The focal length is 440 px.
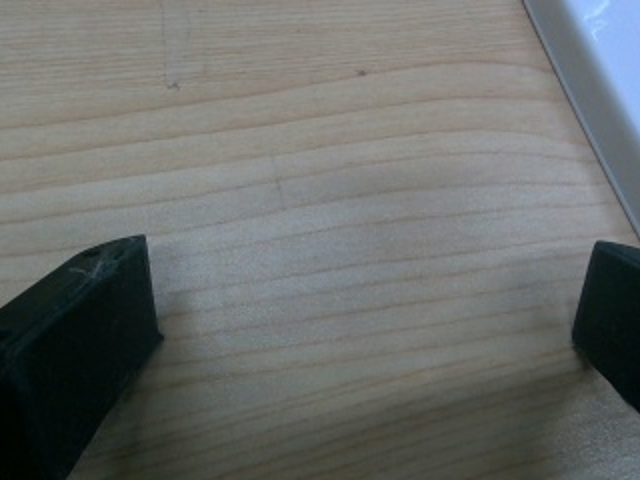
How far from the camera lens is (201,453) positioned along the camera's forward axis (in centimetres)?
8.7

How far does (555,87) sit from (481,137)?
1.21 inches

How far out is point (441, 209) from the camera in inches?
4.30

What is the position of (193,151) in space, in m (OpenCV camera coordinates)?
(-0.034, -0.024, 0.117)

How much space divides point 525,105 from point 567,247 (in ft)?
0.15

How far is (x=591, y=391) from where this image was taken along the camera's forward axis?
9.1 cm

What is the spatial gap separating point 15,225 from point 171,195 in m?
0.04

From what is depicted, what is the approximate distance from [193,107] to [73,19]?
0.06 meters

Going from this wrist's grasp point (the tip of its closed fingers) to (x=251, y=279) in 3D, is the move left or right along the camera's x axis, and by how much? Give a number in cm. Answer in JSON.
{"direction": "left", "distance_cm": 2.7}

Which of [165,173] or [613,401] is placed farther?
[165,173]

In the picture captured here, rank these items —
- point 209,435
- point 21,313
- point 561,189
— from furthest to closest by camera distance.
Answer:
1. point 561,189
2. point 209,435
3. point 21,313

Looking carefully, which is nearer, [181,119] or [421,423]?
[421,423]

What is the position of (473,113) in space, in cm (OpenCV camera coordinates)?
(4.3, -3.6, 12.2)

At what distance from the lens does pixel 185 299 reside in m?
0.10

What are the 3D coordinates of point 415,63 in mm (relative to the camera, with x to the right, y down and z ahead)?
(29, -53, 130)

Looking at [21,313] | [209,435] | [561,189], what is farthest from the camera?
[561,189]

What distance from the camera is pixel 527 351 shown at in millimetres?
94

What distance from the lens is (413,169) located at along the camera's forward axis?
0.11 m

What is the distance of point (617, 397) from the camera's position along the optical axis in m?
0.09

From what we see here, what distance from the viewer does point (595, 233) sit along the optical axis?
0.11 metres

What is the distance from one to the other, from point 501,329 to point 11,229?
120 millimetres

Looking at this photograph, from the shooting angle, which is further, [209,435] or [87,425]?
[209,435]

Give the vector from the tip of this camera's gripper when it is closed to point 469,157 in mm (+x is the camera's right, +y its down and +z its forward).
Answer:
(29, -30, 2)

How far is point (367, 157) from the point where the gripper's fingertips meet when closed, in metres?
0.03

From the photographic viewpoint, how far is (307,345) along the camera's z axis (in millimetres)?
95

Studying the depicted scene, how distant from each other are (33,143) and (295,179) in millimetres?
72

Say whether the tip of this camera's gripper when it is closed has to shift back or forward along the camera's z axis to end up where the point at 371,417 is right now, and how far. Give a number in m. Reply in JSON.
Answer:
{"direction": "back", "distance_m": 0.024}
